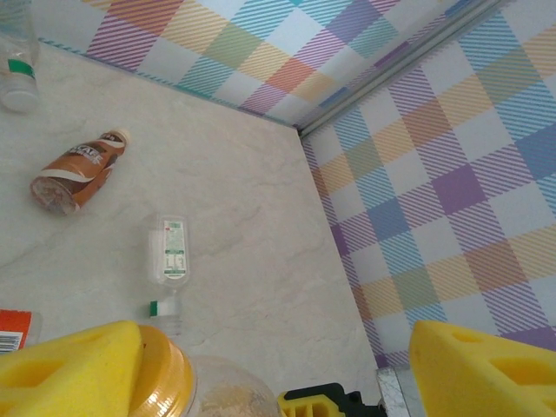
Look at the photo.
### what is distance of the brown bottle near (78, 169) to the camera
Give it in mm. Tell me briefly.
401 mm.

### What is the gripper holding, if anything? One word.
Nothing

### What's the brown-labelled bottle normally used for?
Holding a drink

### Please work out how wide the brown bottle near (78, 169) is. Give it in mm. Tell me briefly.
That'd be about 58 mm.

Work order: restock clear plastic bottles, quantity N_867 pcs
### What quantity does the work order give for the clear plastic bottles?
The work order gives a quantity of N_867 pcs.

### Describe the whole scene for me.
Several items, including a brown-labelled bottle and clear plastic bottles, lie on a pale marbled surface. Colourful plaid panels border the surface at the top and right. Yellow gripper fingers show at the bottom edge, near a clear jar-like container and a yellow and black object.

